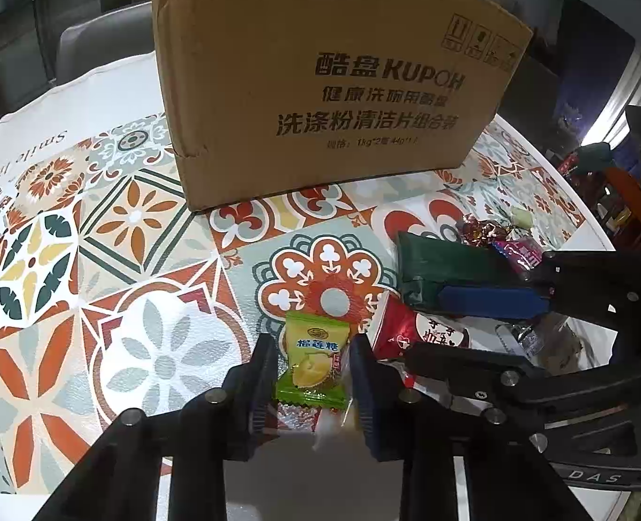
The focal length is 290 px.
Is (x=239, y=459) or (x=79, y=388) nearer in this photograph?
(x=239, y=459)

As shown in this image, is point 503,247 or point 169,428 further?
point 503,247

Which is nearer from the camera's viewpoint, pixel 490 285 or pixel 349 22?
pixel 349 22

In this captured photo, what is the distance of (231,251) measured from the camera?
15.3 cm

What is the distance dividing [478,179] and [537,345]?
0.165 metres

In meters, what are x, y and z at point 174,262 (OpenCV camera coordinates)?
(-0.080, 0.000, 0.144)

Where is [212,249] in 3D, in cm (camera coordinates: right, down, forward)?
(-6.0, -0.6, 15.2)

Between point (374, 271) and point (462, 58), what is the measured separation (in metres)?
0.142

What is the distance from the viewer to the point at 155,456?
0.189 ft

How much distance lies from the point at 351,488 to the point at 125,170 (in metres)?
0.248

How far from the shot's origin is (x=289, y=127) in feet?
0.446

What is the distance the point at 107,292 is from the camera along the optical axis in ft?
0.416

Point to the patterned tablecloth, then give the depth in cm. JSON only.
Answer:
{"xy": [137, 241], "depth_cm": 14.6}

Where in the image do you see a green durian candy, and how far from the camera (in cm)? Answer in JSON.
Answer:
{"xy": [313, 363], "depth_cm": 11.4}

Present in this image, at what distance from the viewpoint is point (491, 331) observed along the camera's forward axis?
5.95 inches

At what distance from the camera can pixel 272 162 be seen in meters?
0.153

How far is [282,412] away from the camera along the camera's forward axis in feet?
0.371

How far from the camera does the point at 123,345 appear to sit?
11.4 centimetres

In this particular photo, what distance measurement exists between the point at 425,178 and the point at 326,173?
0.092 meters
